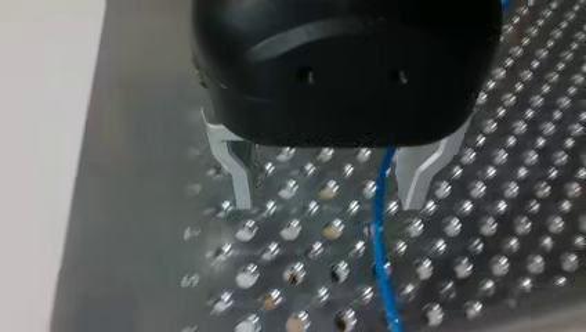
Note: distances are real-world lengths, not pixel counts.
From pixel [25, 96] to pixel [161, 79] it is 6 centimeters.
Judging by eye, pixel [460, 269] is 20 centimeters from the camera.
Pixel [194, 126] is at a depth of 21 centimeters.
Pixel [279, 184] has a depth from the camera of 20 centimeters.
The estimated distance from pixel [547, 50] to pixel [76, 195] is 30 centimeters.
From where the picture was taken, pixel [547, 50] is about 28 centimeters away.
